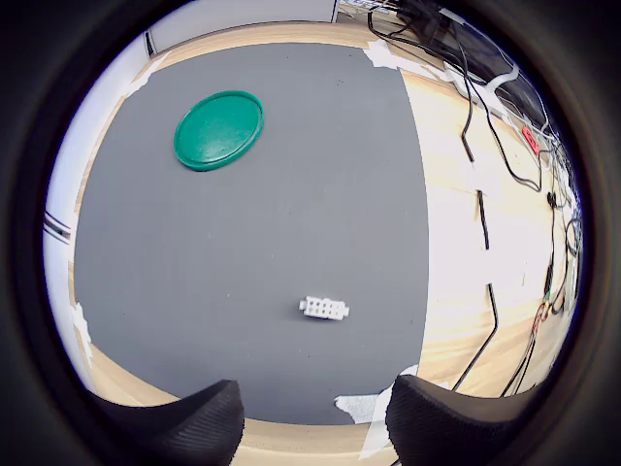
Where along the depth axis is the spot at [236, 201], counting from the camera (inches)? The estimated depth of the spot at [236, 201] from the camera is 7.7 inches.
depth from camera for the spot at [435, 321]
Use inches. The depth of the spot at [435, 321] is 7.2 inches.
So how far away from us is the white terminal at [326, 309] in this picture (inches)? The white terminal at [326, 309] is at a depth of 6.4 inches.
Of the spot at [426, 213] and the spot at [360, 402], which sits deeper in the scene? Between the spot at [426, 213] and the spot at [360, 402], the one lying at greater depth is the spot at [426, 213].
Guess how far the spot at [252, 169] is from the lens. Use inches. In camera coordinates, the spot at [252, 169] has a depth of 7.9 inches.
